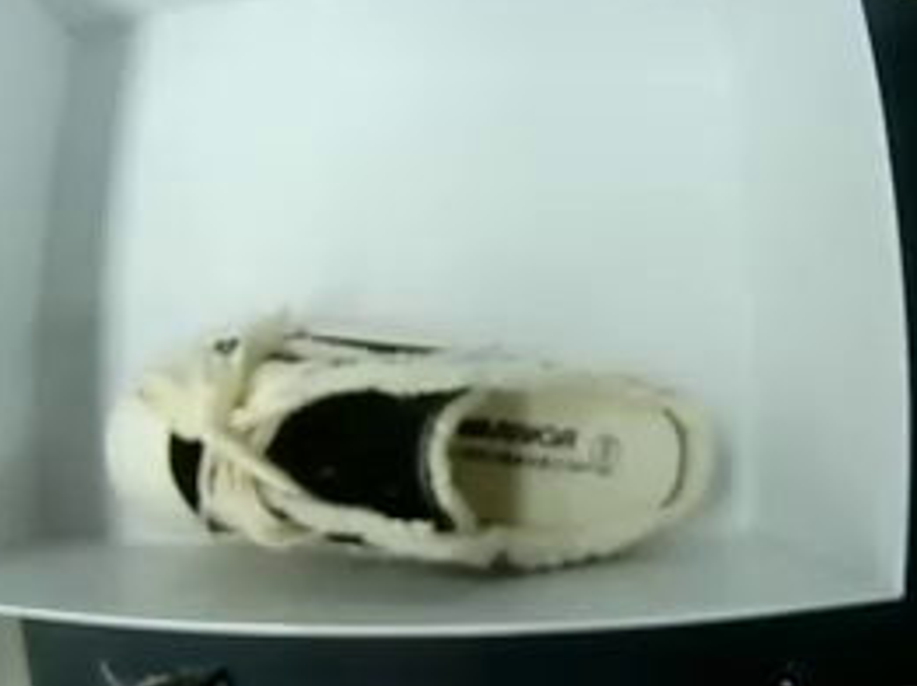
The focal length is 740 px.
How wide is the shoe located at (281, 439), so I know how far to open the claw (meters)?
0.074m.
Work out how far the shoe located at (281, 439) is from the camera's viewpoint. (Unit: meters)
0.282m.
